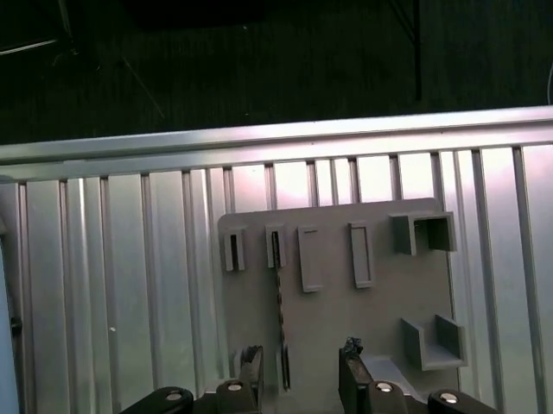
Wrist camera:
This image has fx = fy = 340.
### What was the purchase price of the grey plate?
The photo cannot show that.

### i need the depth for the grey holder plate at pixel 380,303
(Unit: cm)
The distance from the camera to the grey holder plate at pixel 380,303 is 31.3 cm.

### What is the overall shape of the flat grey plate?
The plate is roughly rectangular with rounded corners.

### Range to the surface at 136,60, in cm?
Measured from the camera, the surface at 136,60 is 112.8 cm away.

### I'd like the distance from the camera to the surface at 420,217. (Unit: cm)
The surface at 420,217 has a depth from the camera of 27.9 cm.

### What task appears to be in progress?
Possibly handling parts on a holder plate.

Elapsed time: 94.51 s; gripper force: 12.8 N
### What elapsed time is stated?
The stated elapsed time is 94.51 s.

